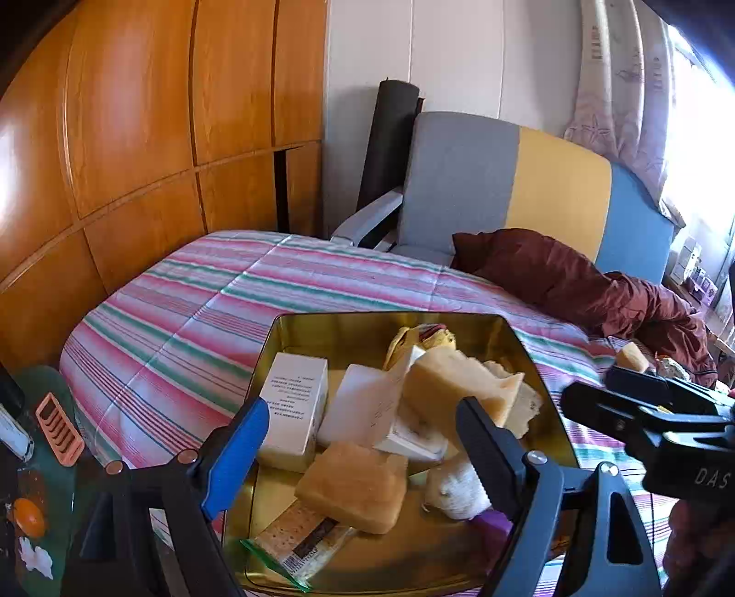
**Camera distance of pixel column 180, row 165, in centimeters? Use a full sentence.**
Pixel column 180, row 165 is at a depth of 55.9cm.

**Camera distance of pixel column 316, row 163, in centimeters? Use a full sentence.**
Pixel column 316, row 163 is at a depth of 113.9cm.

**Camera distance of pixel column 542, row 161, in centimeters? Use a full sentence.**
Pixel column 542, row 161 is at a depth of 66.3cm.

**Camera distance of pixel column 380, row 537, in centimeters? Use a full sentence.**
Pixel column 380, row 537 is at a depth of 16.9cm.

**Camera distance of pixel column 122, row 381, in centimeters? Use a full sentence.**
Pixel column 122, row 381 is at a depth of 25.8cm.

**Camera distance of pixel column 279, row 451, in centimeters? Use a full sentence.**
Pixel column 279, row 451 is at a depth of 18.4cm.

